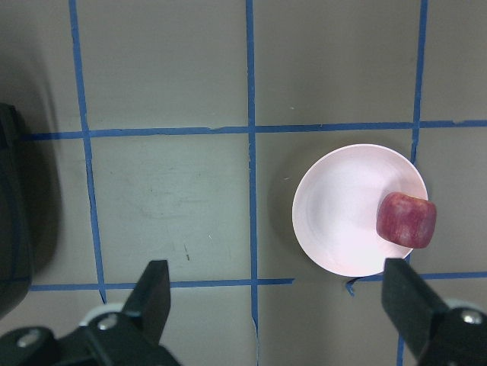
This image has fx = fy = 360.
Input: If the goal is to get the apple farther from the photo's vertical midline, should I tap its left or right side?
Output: left
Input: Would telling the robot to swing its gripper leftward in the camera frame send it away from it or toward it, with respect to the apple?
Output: away from it
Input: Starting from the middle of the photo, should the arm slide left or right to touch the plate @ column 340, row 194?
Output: right
